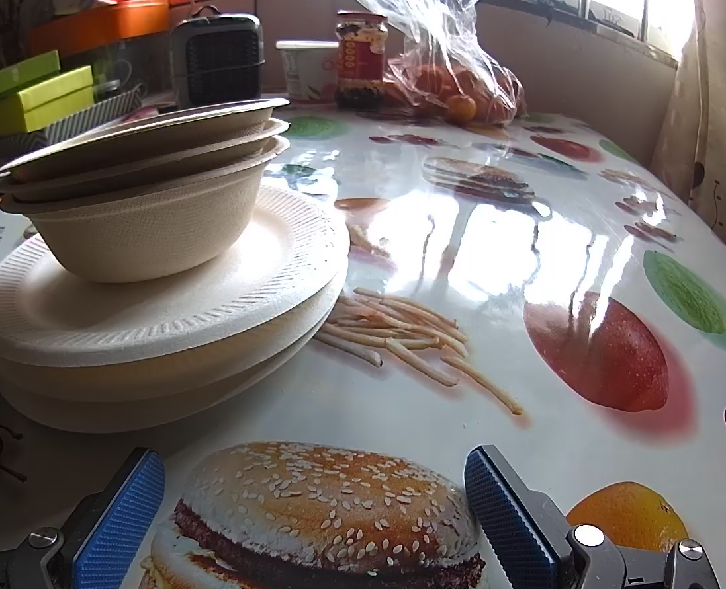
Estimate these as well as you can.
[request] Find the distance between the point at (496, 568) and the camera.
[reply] About 0.090 m.
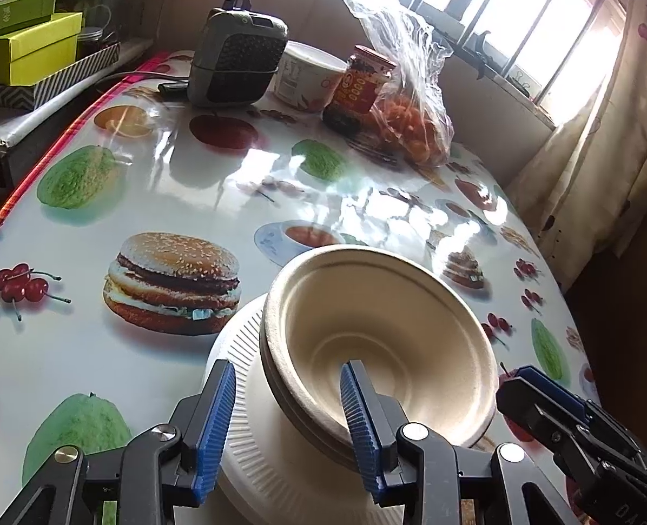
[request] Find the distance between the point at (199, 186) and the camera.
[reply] About 0.279 m.
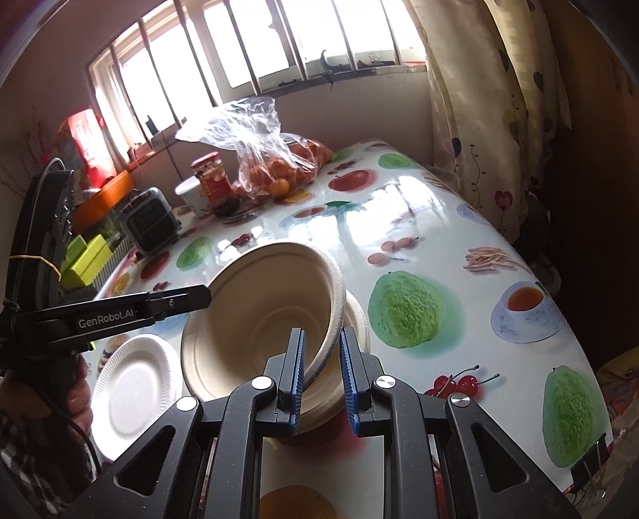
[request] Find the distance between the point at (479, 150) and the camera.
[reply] About 0.379 m.
